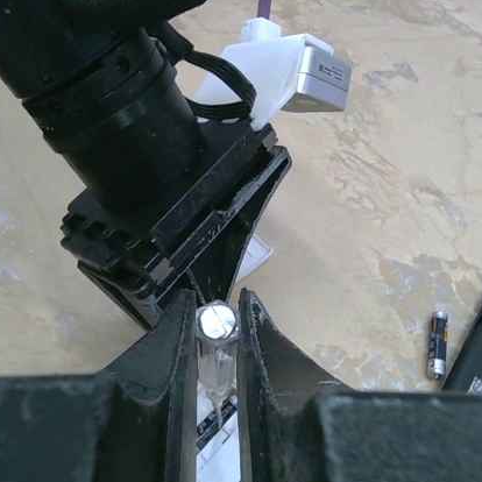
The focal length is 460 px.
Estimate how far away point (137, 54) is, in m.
0.163
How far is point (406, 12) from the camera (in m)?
0.504
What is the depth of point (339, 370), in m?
0.269
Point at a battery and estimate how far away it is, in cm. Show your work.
Pixel: (439, 323)
Opposite edges: (435, 379), (440, 311)
Apparent span = √((440 - 435)² + (379 - 311)²) = 68 px
Physical span ≈ 4.3 cm
Distance from the camera = focal length · physical span / apparent span = 460 · 4.3 / 68 = 29.1 cm
